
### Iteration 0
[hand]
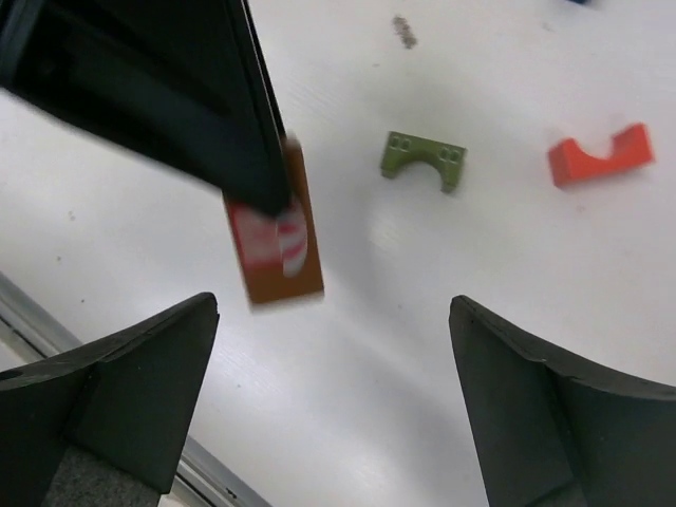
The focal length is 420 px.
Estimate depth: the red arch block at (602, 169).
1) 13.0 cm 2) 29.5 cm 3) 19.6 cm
2

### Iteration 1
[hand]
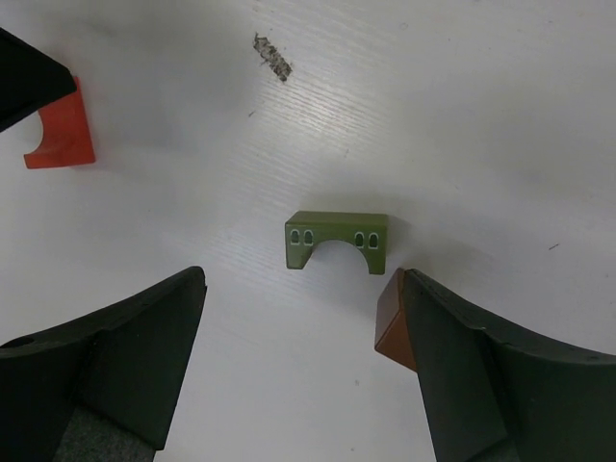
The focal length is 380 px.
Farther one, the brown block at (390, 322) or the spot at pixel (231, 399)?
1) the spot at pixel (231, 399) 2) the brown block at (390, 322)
1
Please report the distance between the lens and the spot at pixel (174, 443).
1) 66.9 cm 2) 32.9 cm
2
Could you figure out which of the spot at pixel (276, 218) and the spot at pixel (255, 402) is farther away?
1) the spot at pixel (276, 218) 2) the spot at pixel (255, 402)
2
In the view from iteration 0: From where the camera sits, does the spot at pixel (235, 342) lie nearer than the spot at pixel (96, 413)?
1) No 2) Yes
1
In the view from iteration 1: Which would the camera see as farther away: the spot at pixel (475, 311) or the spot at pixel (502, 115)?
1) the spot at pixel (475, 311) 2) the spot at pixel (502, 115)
2
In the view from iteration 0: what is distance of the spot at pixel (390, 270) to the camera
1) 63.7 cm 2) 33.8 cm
2
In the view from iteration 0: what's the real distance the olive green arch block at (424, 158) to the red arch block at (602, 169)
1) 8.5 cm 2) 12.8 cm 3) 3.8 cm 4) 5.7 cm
2
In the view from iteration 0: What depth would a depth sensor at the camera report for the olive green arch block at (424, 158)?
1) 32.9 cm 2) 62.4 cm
1
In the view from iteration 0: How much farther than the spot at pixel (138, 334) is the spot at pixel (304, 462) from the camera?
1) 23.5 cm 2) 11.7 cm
1
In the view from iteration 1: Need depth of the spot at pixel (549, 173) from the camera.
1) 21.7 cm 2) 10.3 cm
1
